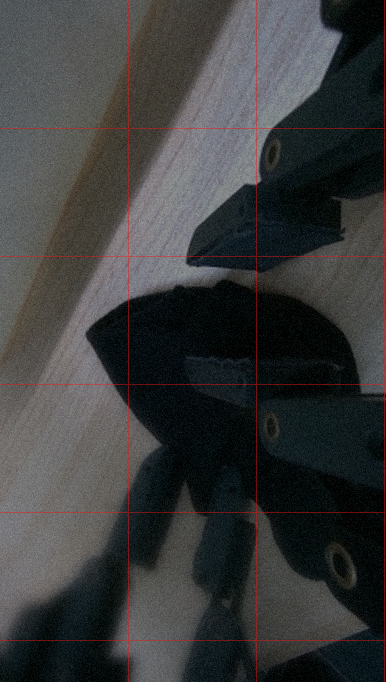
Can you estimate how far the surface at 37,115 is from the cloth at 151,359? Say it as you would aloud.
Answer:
eight centimetres
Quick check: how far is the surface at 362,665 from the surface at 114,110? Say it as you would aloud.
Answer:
thirty-six centimetres
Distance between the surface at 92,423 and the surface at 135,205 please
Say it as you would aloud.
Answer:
eleven centimetres
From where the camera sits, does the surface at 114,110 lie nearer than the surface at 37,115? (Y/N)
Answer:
N
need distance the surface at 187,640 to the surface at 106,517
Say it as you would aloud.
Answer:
ten centimetres
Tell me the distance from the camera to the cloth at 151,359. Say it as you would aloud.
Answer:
eleven centimetres
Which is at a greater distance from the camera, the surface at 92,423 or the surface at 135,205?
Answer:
the surface at 92,423
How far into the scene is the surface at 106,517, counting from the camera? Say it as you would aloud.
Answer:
twenty centimetres
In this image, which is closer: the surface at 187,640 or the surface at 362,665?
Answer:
the surface at 187,640
